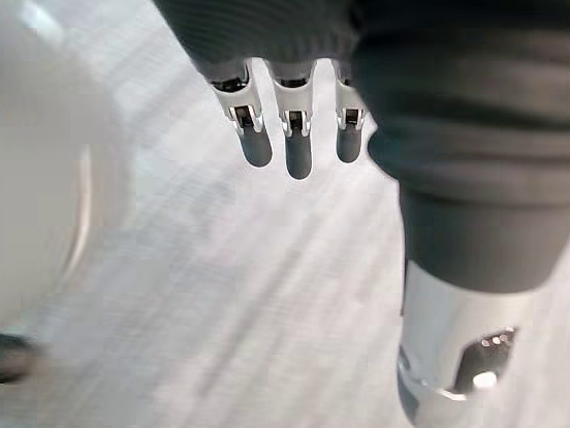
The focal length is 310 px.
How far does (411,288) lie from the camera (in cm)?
6.6

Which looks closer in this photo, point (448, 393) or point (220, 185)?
point (448, 393)

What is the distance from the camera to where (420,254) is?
6.1cm

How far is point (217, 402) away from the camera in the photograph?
589 millimetres

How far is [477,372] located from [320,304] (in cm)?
68.4

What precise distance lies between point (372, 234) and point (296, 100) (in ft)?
2.387

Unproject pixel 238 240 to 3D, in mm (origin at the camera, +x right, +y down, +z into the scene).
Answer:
(-91, 52, 621)

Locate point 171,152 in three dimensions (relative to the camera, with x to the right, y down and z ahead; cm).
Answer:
(-19.7, -10.7, 56.8)

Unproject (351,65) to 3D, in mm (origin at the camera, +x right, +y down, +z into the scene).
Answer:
(14, -30, 64)

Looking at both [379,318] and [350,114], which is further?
[379,318]

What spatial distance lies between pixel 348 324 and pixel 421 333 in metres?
0.754

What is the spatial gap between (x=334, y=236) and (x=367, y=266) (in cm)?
14.2

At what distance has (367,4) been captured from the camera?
54 millimetres

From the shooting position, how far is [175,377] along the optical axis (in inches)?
21.77

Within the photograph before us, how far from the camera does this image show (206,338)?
58.3cm

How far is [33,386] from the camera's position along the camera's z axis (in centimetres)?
45.8

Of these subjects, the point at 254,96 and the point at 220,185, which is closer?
the point at 254,96

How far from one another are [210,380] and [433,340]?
0.615 m

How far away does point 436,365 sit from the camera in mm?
64

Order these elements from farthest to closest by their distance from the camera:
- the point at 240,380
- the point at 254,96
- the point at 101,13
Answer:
1. the point at 240,380
2. the point at 101,13
3. the point at 254,96

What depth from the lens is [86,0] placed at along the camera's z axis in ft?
1.689

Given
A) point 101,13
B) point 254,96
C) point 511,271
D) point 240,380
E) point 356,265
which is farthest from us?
point 356,265

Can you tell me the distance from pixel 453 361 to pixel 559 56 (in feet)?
0.189
